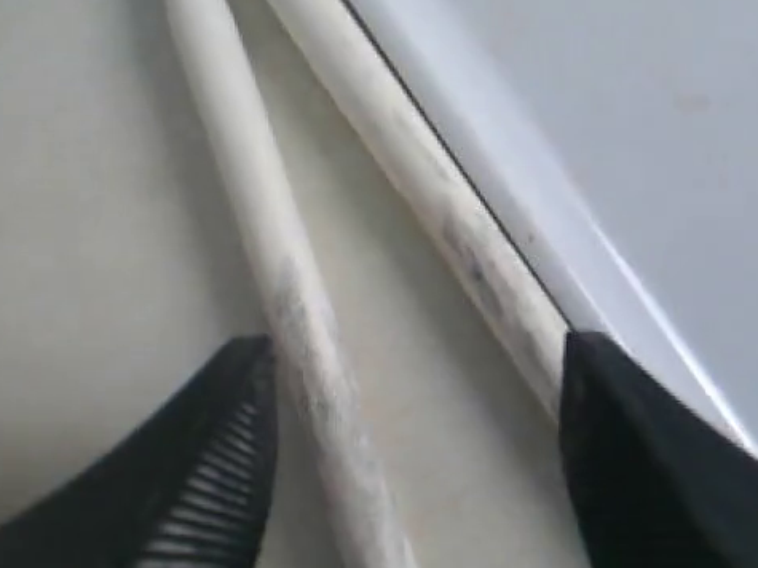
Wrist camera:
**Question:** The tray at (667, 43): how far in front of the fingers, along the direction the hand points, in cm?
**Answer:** The tray at (667, 43) is 7.1 centimeters ahead.

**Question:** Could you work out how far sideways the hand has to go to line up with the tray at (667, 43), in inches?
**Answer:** Roughly 2.2 inches right.

